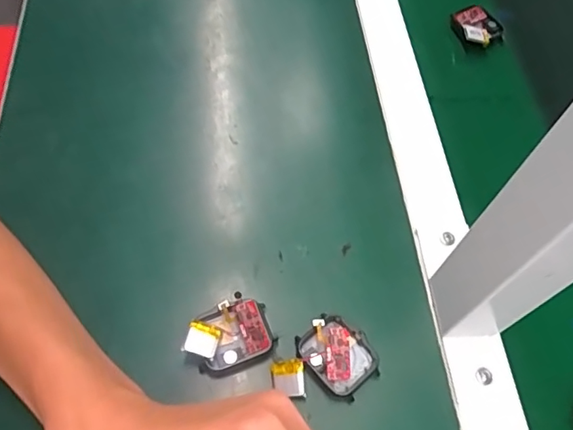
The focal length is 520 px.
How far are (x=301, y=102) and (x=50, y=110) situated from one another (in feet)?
1.169

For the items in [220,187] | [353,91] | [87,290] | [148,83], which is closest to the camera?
[87,290]

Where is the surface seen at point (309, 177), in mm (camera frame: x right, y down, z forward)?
(34, -55, 772)

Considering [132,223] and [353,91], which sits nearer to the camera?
[132,223]

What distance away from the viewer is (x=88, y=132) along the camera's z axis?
400 millimetres

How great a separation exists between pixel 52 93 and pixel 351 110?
389 mm

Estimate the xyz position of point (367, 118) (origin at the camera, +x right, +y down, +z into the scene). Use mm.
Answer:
(109, -129, 696)

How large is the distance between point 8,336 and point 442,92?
37.1 cm

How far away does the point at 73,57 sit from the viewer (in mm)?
437

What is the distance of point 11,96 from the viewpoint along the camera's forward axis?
40.9 centimetres

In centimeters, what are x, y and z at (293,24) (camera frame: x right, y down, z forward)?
(0.8, -21.5, 58.7)

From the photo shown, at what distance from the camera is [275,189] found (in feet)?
2.621

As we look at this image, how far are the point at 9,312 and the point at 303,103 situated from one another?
19.74 inches

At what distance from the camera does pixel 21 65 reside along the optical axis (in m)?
0.424

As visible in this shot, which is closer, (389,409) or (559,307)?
(559,307)

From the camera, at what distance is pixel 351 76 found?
651mm

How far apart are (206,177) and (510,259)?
0.704ft

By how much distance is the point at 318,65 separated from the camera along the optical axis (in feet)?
2.108

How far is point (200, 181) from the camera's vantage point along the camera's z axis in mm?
373

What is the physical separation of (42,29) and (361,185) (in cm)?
46.8

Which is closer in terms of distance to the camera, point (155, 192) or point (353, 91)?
point (155, 192)

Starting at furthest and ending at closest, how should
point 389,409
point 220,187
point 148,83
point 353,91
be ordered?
1. point 389,409
2. point 353,91
3. point 148,83
4. point 220,187

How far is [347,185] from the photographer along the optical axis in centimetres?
77.0
